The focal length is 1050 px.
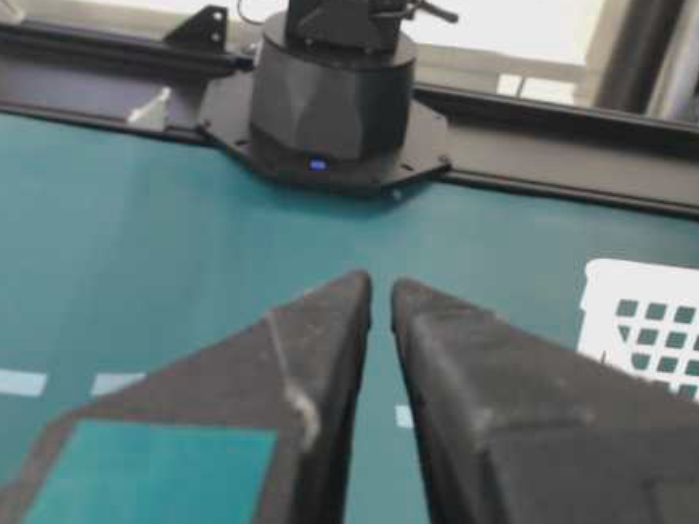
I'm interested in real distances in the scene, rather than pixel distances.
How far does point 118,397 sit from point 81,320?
544 millimetres

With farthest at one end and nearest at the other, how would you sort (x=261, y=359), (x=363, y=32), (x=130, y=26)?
(x=130, y=26) > (x=363, y=32) > (x=261, y=359)

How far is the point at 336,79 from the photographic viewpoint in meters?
0.801

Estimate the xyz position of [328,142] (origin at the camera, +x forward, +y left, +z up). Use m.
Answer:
(0.832, 0.017, 0.095)

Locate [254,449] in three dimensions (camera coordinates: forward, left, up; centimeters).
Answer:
(8.6, 0.8, -1.5)

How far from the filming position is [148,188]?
773mm

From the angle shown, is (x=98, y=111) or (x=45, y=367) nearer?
(x=45, y=367)

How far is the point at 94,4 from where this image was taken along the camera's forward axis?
56.81 inches

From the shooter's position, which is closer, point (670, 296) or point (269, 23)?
point (670, 296)

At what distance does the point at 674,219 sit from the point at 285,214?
0.337 meters

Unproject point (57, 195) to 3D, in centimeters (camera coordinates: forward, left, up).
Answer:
(74.7, 20.7, 4.7)

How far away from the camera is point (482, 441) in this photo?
3.61 inches

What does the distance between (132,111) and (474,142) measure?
0.303 m

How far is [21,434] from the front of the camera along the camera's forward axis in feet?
1.754

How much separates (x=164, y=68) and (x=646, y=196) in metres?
0.457

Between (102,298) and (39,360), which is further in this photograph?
(102,298)

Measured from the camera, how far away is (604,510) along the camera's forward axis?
0.257ft

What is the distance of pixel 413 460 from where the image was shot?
0.560 meters

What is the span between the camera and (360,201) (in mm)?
807

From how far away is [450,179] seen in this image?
865 millimetres

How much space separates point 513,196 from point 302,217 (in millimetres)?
192

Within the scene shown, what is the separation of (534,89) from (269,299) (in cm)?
108.7

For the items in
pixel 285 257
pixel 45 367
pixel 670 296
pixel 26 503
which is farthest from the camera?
pixel 285 257
